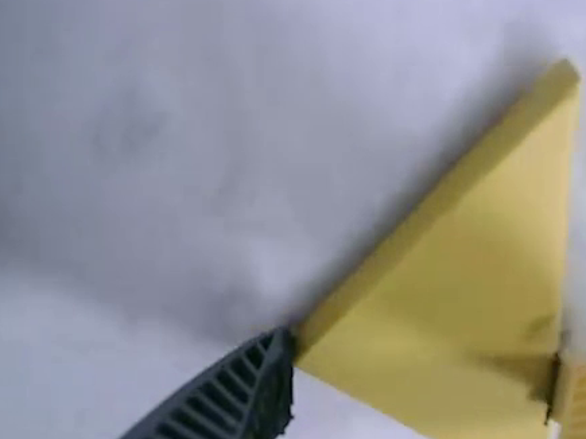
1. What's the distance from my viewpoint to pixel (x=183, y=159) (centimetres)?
9.9 centimetres
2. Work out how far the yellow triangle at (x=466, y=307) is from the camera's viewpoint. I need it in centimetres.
10.5 centimetres
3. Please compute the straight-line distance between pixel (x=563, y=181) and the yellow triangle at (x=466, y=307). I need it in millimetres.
28 millimetres
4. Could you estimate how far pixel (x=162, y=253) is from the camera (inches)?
4.3 inches
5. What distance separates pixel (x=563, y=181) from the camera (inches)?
3.6 inches
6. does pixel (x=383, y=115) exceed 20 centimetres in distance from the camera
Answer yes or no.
No
